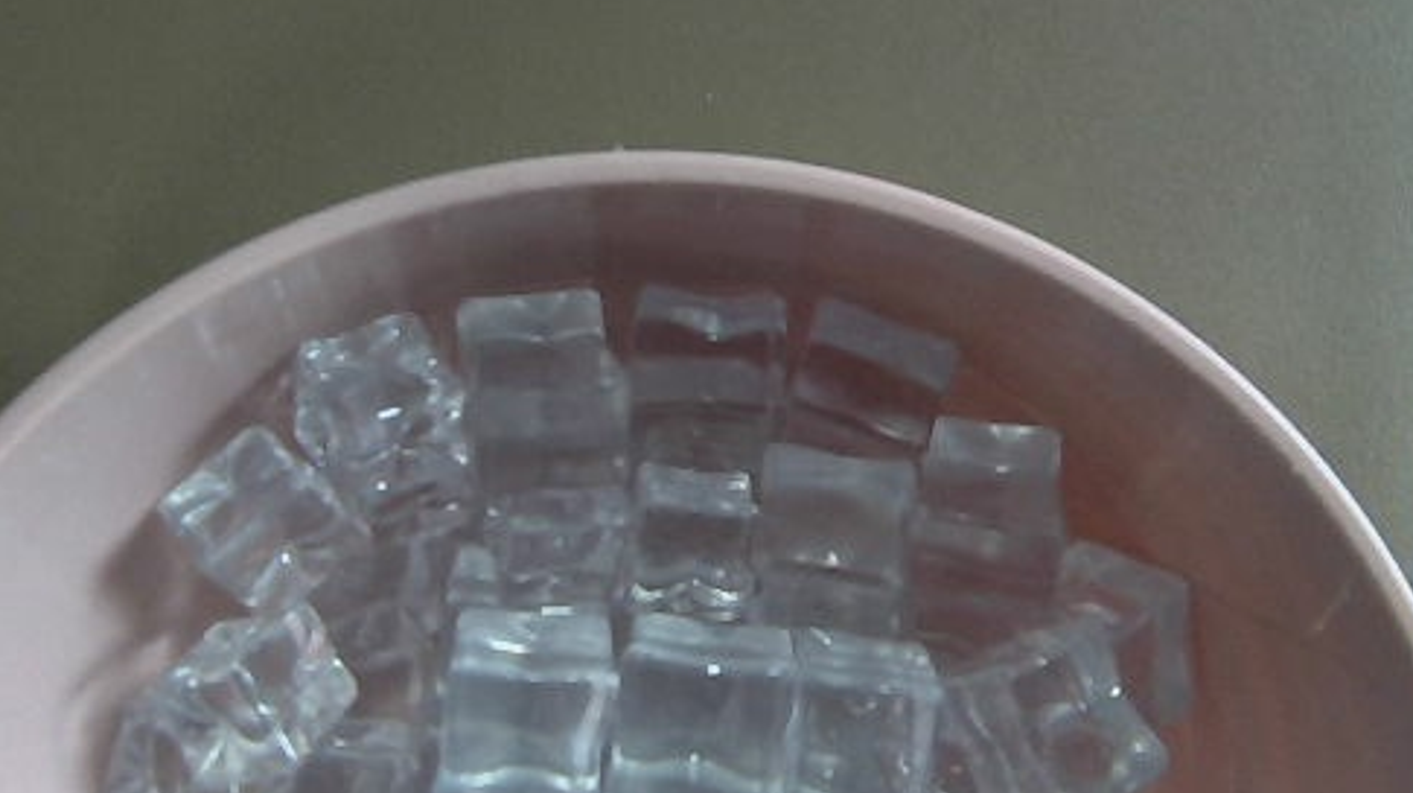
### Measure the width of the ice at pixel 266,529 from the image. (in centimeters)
Something like 2.1 centimeters.

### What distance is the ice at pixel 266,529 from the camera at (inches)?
About 7.6 inches from the camera.

